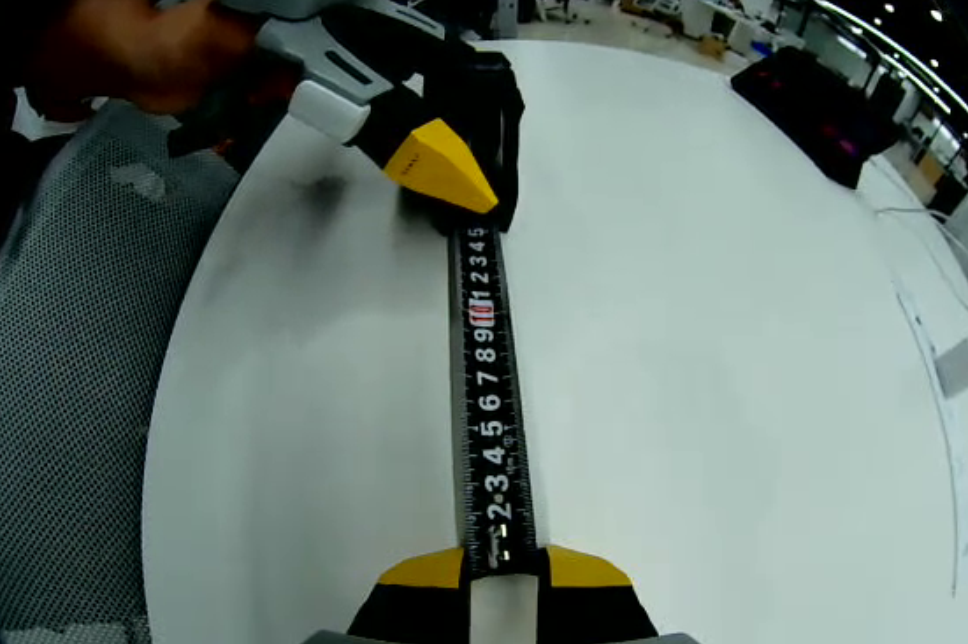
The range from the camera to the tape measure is 0.113 metres.
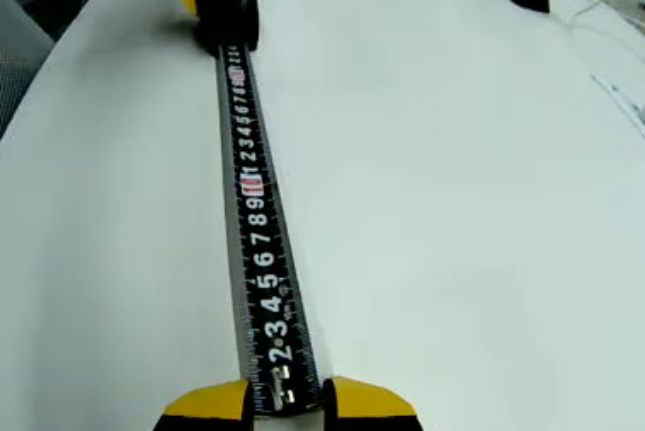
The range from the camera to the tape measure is 0.130 metres.
